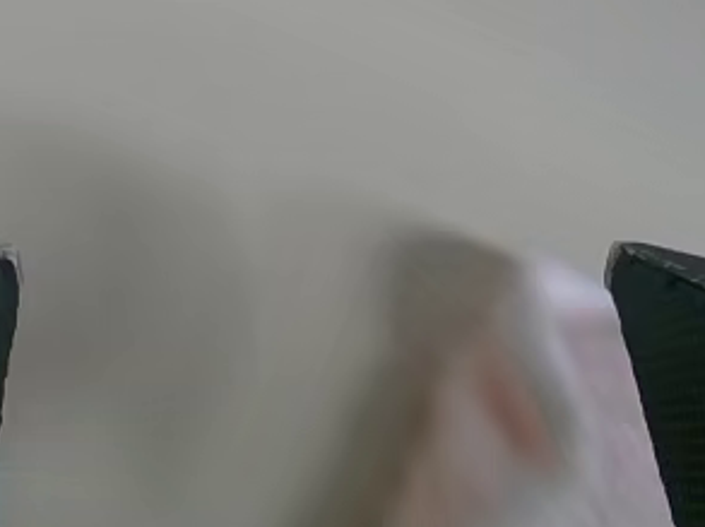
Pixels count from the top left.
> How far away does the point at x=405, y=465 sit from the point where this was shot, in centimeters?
16.8 cm
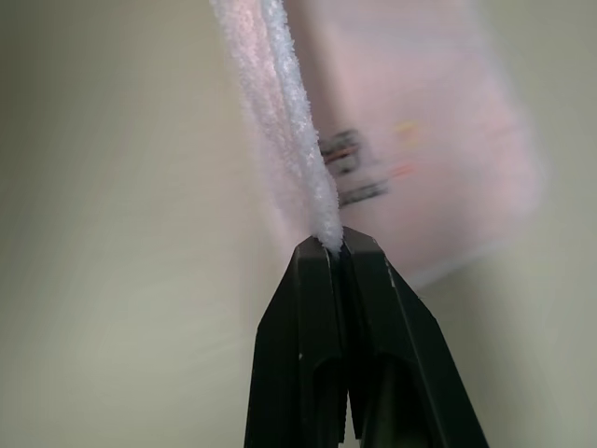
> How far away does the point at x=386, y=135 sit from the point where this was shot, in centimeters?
18.0 cm
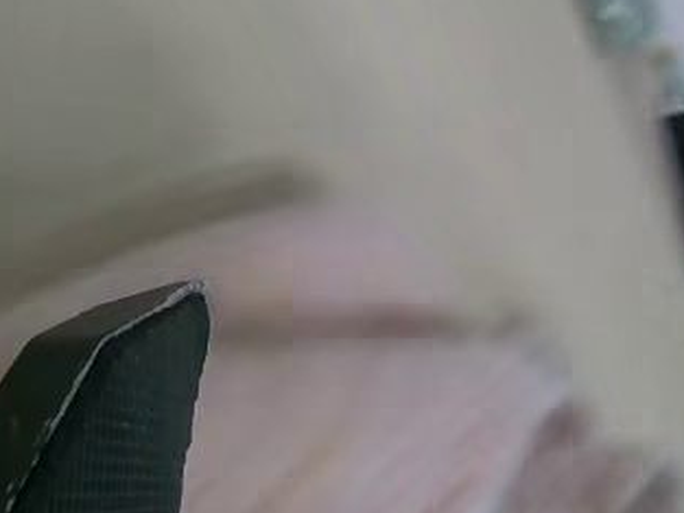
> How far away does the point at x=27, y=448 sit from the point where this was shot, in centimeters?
6.6 cm
